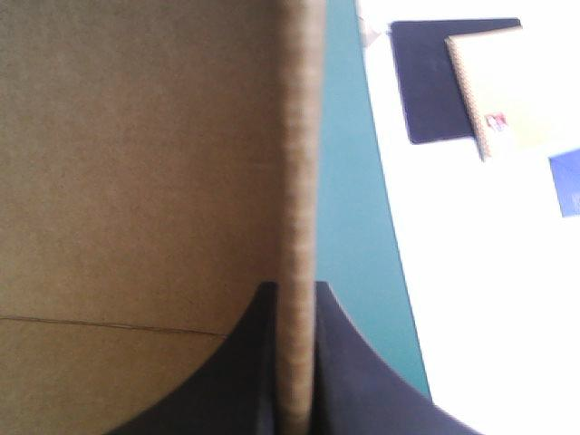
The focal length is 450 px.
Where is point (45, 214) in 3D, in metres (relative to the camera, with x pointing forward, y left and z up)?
(0.174, 0.093, -0.007)

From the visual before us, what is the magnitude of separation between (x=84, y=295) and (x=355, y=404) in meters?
0.147

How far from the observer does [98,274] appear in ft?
0.584

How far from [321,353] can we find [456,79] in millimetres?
550

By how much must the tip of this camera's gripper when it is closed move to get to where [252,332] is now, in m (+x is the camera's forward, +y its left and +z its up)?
(-0.031, 0.009, 0.005)

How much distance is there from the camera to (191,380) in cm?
7.5

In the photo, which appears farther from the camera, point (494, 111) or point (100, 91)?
point (494, 111)

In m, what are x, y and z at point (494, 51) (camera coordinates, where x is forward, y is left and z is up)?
(0.575, -0.262, 0.185)

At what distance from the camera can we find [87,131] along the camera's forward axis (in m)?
0.162

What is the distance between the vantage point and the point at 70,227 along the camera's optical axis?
0.571ft

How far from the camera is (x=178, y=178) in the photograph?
16.4 cm

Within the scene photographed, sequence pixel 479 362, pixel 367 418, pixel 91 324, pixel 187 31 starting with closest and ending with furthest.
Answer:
pixel 367 418, pixel 187 31, pixel 91 324, pixel 479 362

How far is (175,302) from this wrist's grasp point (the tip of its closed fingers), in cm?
7.4

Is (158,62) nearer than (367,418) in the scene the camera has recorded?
No

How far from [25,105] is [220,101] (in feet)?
0.234

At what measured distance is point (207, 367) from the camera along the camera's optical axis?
0.258 feet

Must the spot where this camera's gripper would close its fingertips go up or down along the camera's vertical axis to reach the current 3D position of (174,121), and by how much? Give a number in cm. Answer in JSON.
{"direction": "up", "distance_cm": 5.9}

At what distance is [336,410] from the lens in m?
0.065

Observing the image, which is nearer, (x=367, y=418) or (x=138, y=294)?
(x=367, y=418)

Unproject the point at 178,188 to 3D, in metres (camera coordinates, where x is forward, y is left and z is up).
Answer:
(0.165, 0.040, 0.003)

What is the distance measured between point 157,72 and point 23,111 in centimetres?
5.3

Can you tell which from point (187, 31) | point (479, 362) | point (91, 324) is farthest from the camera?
point (479, 362)

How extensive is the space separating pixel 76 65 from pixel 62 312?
0.099 m

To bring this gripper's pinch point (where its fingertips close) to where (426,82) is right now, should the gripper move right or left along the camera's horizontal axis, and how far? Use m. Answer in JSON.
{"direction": "right", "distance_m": 0.168}

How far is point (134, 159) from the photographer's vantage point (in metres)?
0.163

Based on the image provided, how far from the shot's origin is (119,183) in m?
0.166
